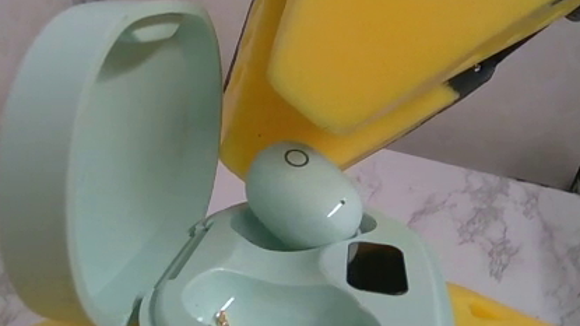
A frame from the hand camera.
In the real scene, the mint earbud at pixel (302, 197) and the lid at pixel (109, 135) are separated by 1 inch, point to point.
